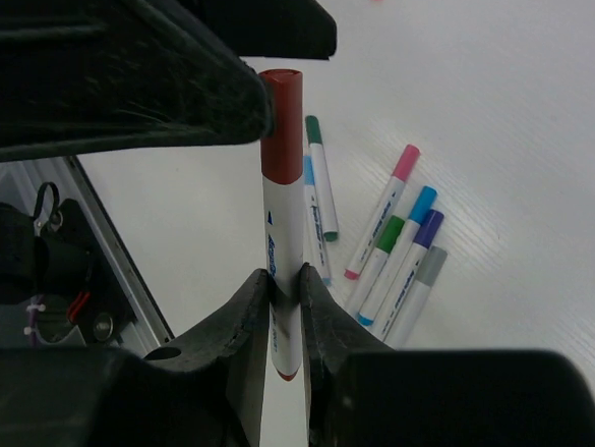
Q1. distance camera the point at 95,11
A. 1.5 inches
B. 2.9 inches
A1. B

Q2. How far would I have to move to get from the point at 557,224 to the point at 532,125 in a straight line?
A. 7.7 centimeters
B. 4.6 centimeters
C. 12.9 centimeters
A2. A

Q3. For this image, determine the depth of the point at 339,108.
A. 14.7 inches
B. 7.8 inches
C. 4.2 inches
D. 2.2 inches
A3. A

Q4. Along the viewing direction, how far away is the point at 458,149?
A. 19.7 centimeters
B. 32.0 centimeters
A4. B

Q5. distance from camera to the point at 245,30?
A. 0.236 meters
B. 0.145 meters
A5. B

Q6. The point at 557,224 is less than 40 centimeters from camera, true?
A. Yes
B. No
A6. A

